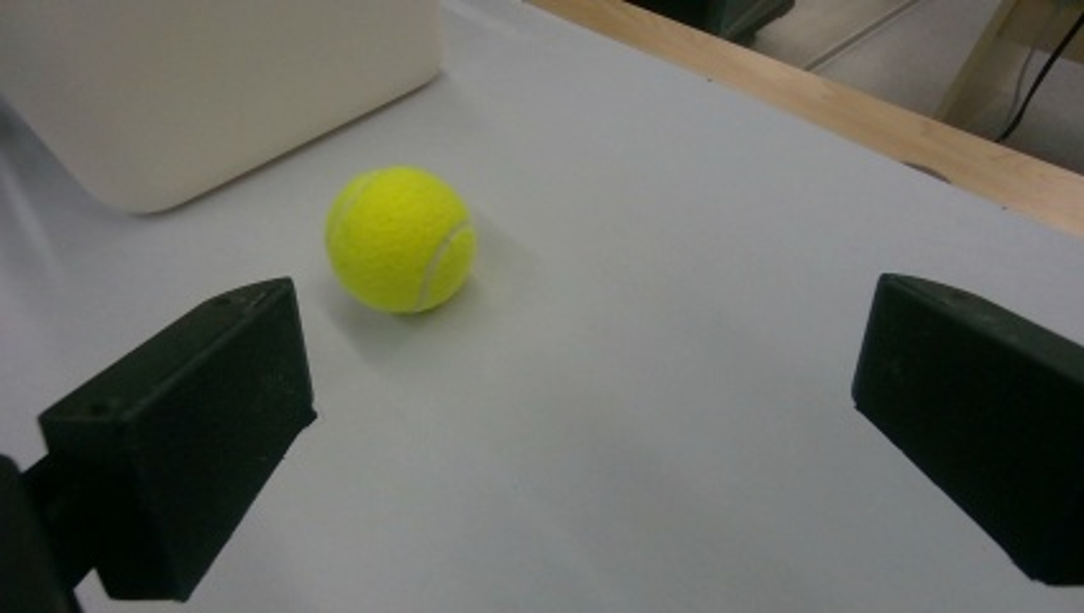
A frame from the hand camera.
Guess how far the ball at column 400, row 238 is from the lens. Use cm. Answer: 22.6
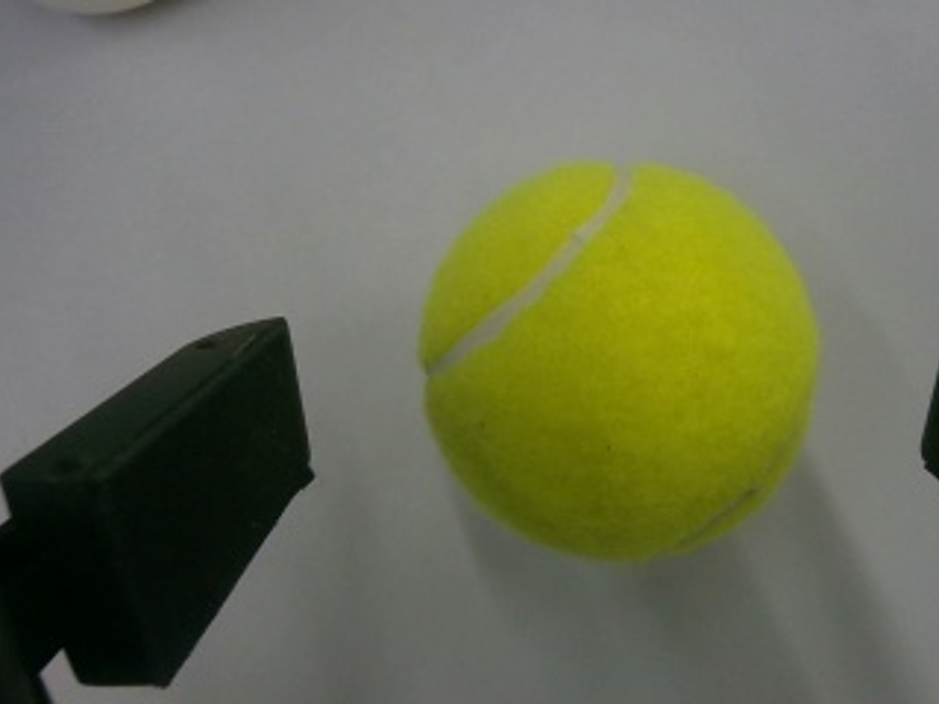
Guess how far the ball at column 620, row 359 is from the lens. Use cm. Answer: 8.0
